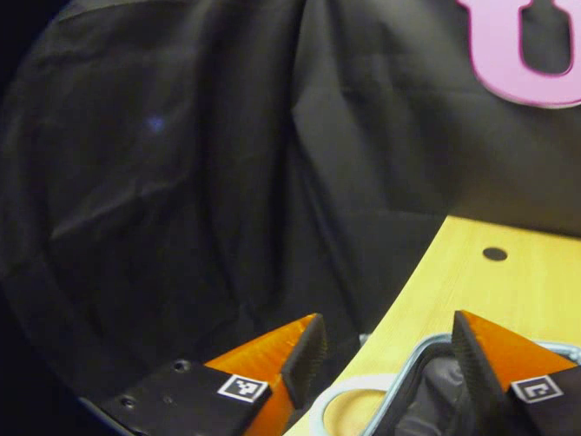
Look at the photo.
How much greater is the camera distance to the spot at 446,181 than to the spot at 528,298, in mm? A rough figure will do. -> 263 mm
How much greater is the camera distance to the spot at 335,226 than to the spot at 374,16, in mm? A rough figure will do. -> 328 mm
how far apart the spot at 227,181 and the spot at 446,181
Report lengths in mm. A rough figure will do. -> 519 mm
